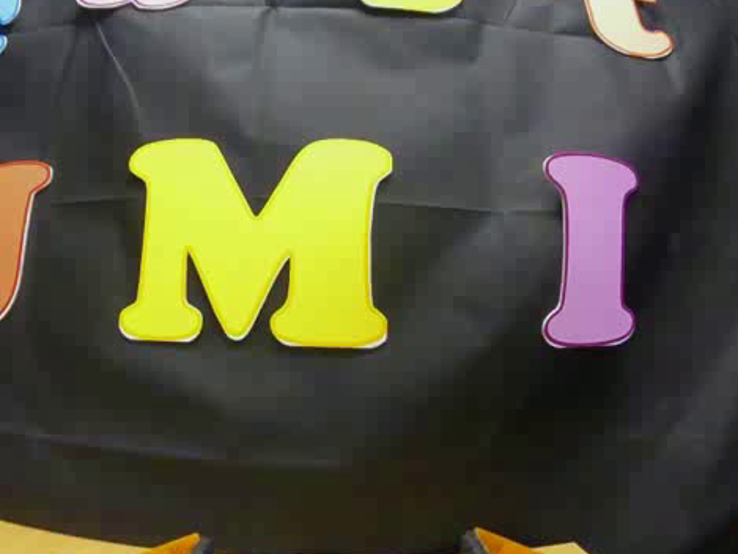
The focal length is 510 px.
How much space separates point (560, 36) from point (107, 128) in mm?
658

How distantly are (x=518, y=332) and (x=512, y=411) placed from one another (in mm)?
110

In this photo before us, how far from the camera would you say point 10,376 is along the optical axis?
51.0 cm

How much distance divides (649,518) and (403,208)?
2.024ft

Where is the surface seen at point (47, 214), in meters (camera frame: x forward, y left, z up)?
(0.534, 0.403, 0.100)

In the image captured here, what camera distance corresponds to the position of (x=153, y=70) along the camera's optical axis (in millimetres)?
562

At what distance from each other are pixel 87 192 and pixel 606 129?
27.44 inches

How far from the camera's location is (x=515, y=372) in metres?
0.574

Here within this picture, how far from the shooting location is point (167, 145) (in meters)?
0.552

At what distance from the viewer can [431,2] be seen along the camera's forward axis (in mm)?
607

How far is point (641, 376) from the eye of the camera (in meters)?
0.596

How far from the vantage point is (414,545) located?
1.786 ft

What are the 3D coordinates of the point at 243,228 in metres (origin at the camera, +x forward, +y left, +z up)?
(0.549, 0.141, 0.063)

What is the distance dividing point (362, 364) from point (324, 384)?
0.166 ft

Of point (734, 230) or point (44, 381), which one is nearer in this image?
point (44, 381)

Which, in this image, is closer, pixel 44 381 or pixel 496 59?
pixel 44 381

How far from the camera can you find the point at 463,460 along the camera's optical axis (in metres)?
0.558

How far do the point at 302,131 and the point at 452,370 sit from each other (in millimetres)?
367

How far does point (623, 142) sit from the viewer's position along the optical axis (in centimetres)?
62.7

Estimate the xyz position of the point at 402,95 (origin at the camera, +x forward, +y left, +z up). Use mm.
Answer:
(592, -43, 262)
